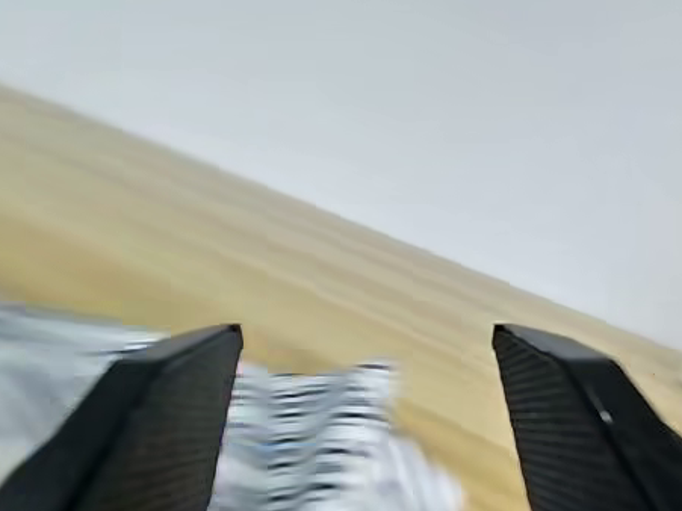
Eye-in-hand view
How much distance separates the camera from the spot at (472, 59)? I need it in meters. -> ~0.562 meters
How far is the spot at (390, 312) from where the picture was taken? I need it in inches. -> ~16.5 inches
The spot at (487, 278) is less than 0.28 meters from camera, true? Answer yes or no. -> no
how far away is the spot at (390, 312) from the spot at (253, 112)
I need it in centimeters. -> ~35.9 centimeters
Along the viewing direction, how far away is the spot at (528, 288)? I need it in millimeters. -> ~635 millimeters
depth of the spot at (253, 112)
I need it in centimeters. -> ~62.9 centimeters
